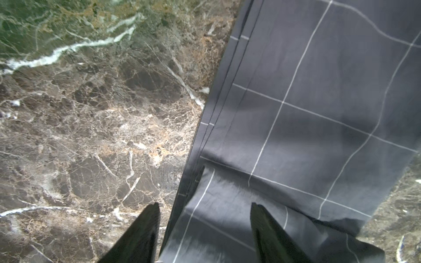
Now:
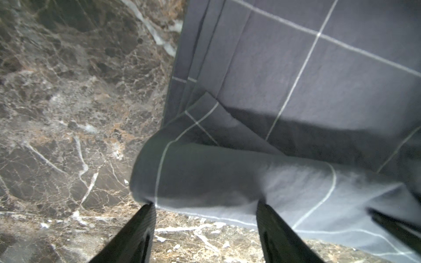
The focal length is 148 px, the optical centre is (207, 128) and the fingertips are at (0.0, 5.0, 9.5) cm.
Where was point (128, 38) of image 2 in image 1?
[175, 94]
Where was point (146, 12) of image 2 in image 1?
[187, 82]
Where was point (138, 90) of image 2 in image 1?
[176, 123]
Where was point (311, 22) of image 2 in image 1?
[278, 94]
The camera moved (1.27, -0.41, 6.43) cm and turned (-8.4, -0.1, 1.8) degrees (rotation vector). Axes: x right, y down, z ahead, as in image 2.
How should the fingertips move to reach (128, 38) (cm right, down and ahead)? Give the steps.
Match in image 1: (175, 94)
Lens distortion: small
With the camera's turn undone = (175, 94) rotated by (8.4, 0.1, -1.8) degrees = (172, 71)
Parallax in x = 172 − 128 = 44 px
Pixels from centre = 172 − 207 = -35 px
Depth = (focal length × move right − pixels from centre × move ahead) ÷ parallax = (148 × 1.27 − (-35) × 6.43) ÷ 44 = (187.96 − (-225.05)) ÷ 44 = 413.01 ÷ 44 = 9.4 cm
Right of the camera ≈ -5.1 cm
Down from the camera ≈ -5.4 cm
From the fingertips = (right, down, depth) − fingertips = (-5.1, -5.4, 9.4) − (0.0, 5.0, 9.5) = (-5.1, -10.4, -0.1) cm
If I closed now, would that point be between the fingertips? no
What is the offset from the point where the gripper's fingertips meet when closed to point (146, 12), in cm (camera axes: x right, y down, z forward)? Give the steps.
Match in image 1: (187, 82)
Lens distortion: small
With the camera's turn undone = (187, 82) rotated by (8.4, 0.1, -1.8) degrees = (184, 58)
Parallax in y = 58 − 12 = 46 px
Pixels from centre = 58 − 128 = -70 px
Depth = (focal length × move down − pixels from centre × move ahead) ÷ parallax = (148 × (-0.41) − (-70) × 6.43) ÷ 46 = (-60.68 − (-450.1)) ÷ 46 = 389.42 ÷ 46 = 8.5 cm
Right of the camera ≈ -3.6 cm
Down from the camera ≈ -6.3 cm
From the fingertips = (right, down, depth) − fingertips = (-3.6, -6.3, 8.5) − (0.0, 5.0, 9.5) = (-3.6, -11.3, -1.0) cm
If I closed now, would that point be between the fingertips? no
